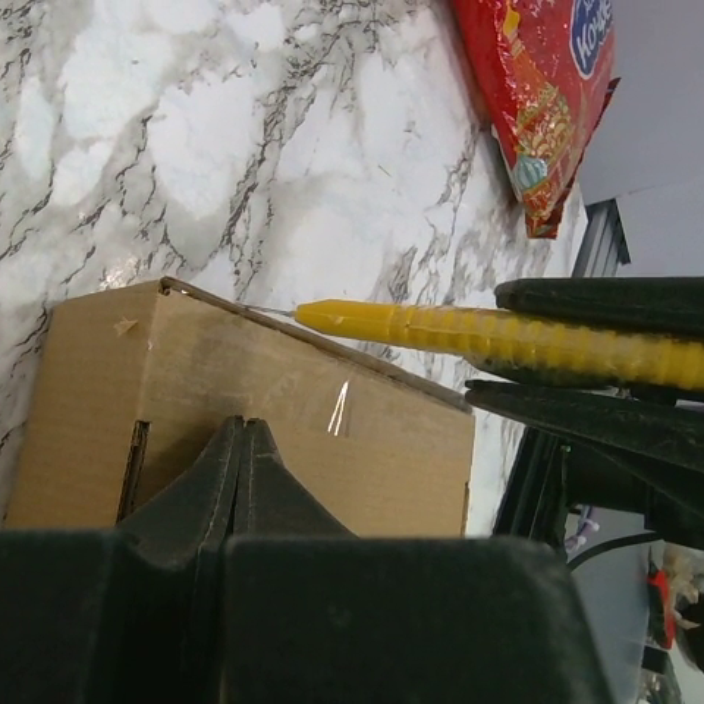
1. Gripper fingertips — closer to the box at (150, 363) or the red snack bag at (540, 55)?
the box
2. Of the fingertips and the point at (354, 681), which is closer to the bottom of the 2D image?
the point at (354, 681)
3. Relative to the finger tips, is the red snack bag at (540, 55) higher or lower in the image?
higher
